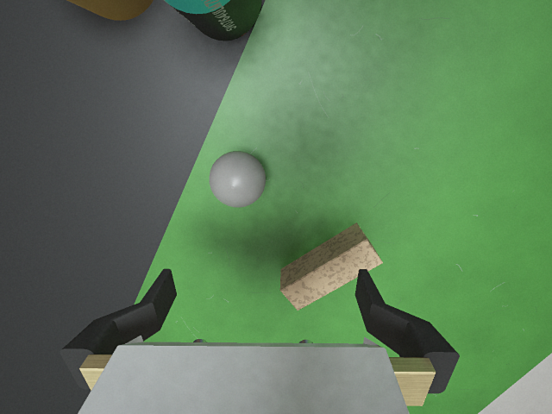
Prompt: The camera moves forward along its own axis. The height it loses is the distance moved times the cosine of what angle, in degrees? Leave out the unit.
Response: 20

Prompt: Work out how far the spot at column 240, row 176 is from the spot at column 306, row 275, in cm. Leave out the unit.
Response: 9.8

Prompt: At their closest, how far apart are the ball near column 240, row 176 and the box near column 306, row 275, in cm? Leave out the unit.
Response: 7.2

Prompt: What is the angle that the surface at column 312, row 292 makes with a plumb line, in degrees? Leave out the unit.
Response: 90

